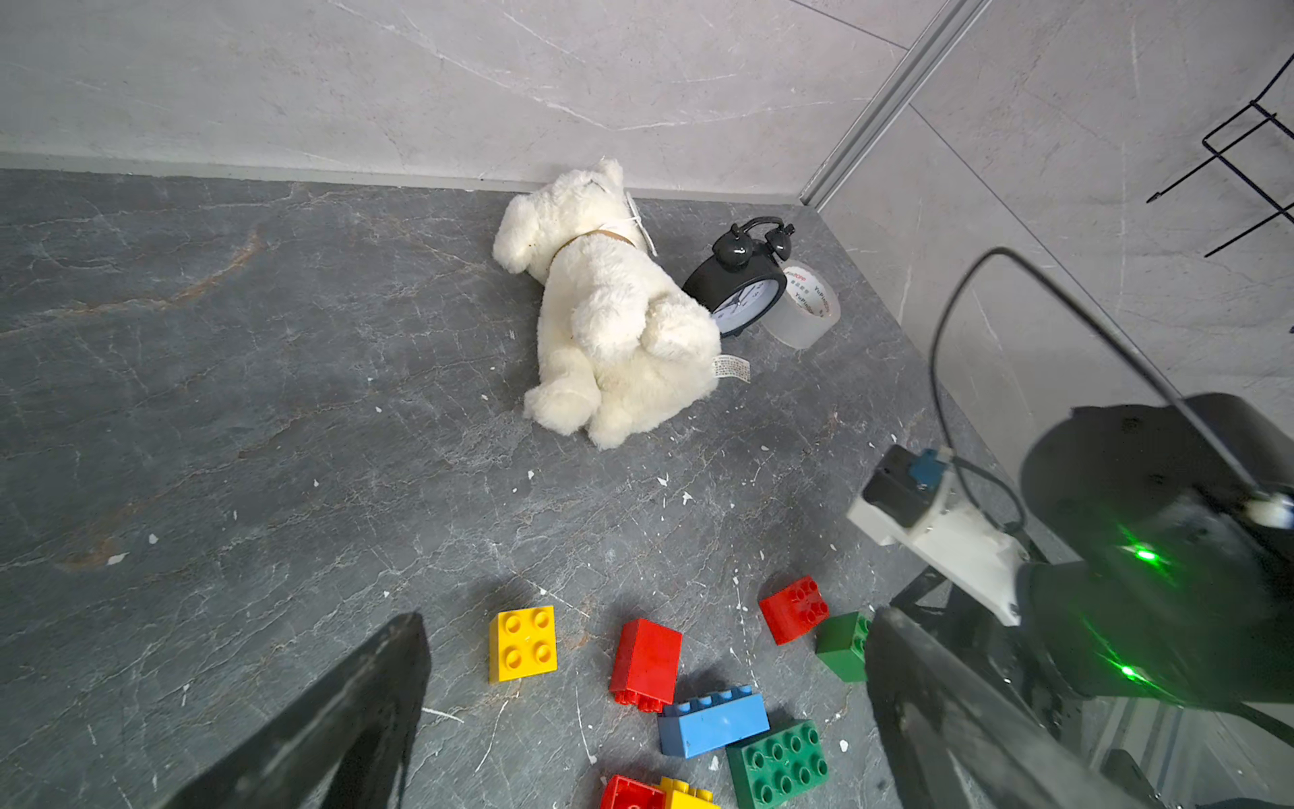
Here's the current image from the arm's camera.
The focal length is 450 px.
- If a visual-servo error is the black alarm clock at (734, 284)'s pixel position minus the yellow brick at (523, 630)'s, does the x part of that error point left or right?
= right
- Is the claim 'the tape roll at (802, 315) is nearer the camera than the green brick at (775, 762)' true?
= no
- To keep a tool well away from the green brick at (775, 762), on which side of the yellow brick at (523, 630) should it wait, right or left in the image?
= left
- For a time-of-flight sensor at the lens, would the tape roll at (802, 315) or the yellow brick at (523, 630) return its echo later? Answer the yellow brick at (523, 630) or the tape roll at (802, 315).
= the tape roll
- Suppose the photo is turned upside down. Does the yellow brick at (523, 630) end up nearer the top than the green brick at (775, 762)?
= no
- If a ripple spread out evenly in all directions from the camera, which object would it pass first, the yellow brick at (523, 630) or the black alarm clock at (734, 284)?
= the yellow brick
